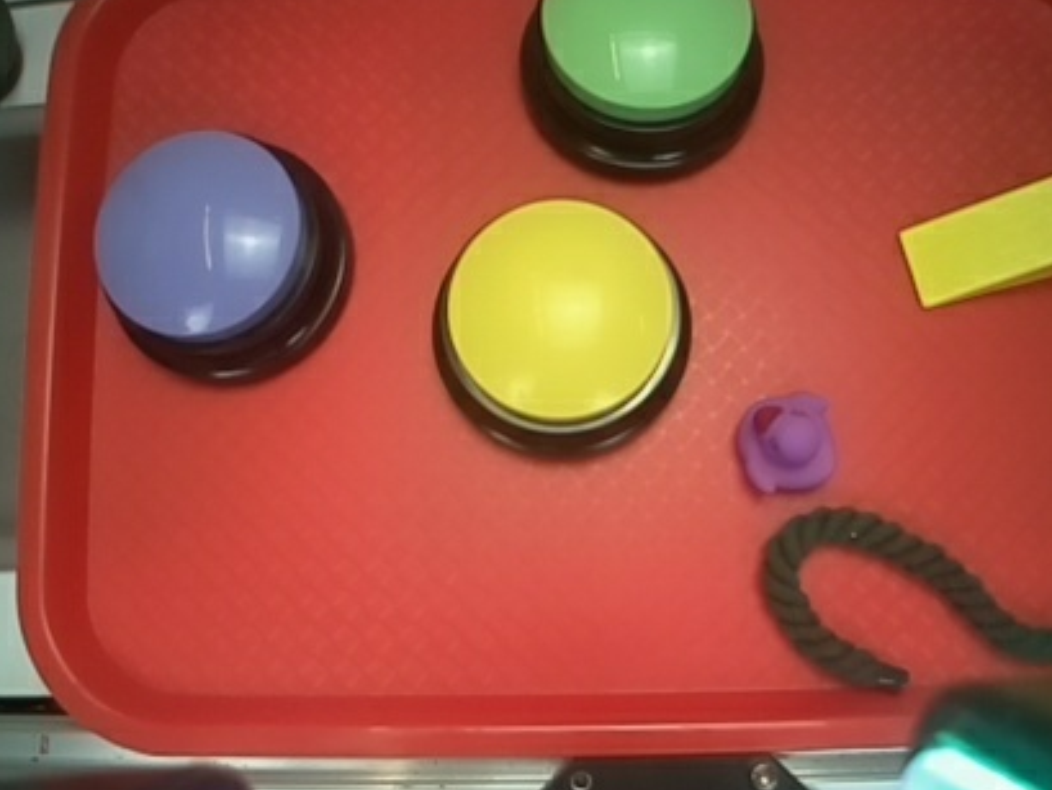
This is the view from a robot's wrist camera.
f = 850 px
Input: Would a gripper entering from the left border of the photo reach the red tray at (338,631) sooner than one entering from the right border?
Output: yes
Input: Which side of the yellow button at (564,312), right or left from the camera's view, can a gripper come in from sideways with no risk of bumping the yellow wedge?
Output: left
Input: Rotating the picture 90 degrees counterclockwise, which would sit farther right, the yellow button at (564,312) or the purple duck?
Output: the purple duck
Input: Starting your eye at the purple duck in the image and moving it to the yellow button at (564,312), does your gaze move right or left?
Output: left
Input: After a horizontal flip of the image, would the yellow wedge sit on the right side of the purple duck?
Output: no
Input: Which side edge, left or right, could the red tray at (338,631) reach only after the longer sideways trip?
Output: right
